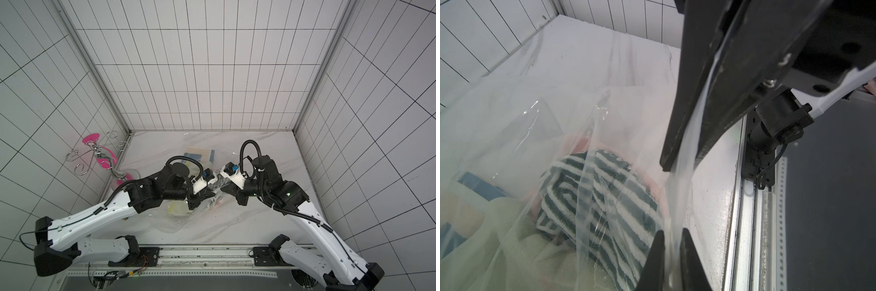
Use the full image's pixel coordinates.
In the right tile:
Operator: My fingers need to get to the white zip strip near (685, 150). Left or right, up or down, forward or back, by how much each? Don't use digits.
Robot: Ten millimetres right / fifty millimetres up / four millimetres forward
